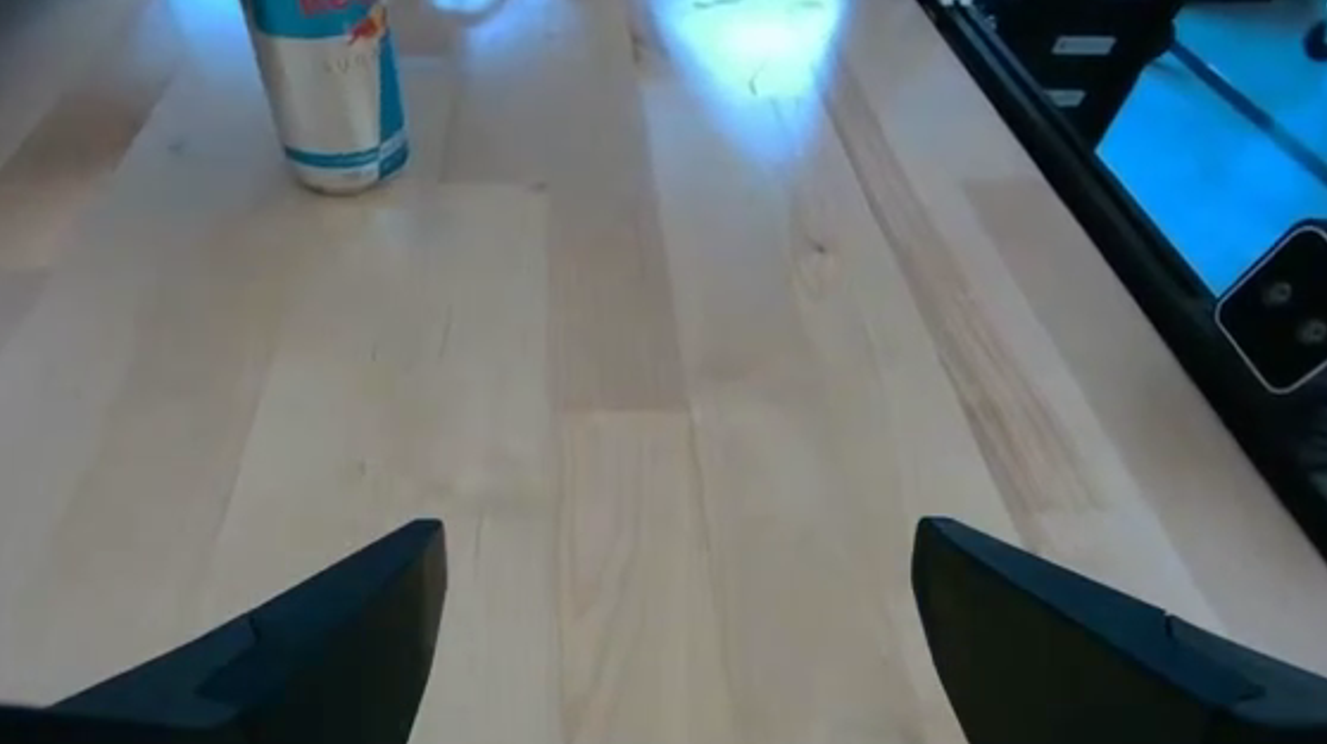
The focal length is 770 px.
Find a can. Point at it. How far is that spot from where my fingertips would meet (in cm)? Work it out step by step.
Where the fingertips would meet: at (668, 552), depth: about 11.0 cm
Can: at (317, 20), depth: about 27.5 cm
Forward = object depth - fingertip depth = 27.5 - 11.0 = 16.5 cm
Right of the fingertips: about -11.0 cm
Down from the fingertips: about -16.2 cm
Total distance = sqrt(forward^2 + right^2 + down^2) = sqrt(16.5^2 + (-11.0)^2 + (-16.2)^2) = 25.6 cm
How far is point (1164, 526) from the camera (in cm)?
23.6
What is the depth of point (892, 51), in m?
0.43
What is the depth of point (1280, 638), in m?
0.21
